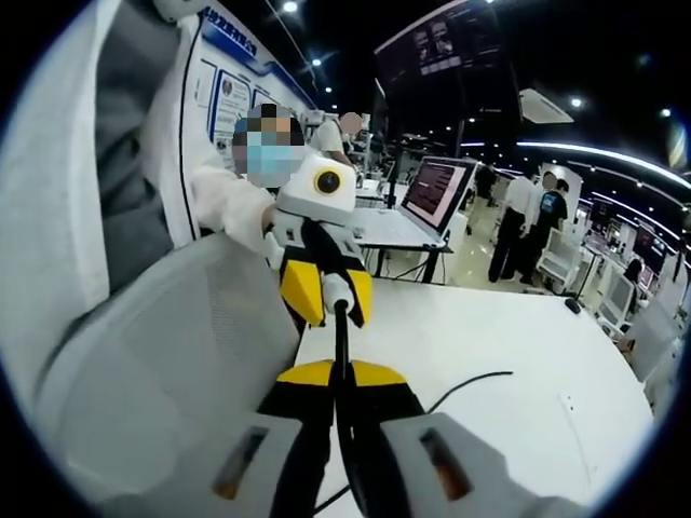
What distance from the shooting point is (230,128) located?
72.03 inches

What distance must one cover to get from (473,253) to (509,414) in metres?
3.718

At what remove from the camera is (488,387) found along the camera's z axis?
319 millimetres

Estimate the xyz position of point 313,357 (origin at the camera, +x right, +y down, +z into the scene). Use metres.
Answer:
(-0.056, 0.174, 0.380)

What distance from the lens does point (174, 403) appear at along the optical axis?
0.523ft

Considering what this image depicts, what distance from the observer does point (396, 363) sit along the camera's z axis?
0.384 m

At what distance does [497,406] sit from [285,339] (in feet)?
1.350

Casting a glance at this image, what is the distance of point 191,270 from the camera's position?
232mm

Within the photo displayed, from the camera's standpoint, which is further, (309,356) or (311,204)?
(309,356)

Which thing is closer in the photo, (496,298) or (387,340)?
(387,340)

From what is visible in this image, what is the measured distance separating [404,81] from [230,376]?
918 millimetres

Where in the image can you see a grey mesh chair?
[163,357]

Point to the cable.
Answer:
(342, 338)

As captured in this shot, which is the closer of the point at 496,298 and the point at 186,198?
the point at 186,198

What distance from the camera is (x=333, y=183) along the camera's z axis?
0.207 m

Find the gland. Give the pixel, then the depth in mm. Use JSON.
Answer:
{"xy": [337, 292], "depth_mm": 143}

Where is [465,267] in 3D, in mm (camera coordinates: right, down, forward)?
(1673, 86, 2847)

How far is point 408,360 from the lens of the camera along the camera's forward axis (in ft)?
1.276

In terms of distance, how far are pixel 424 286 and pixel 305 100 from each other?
470.7 centimetres

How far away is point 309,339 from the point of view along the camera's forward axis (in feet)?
1.378
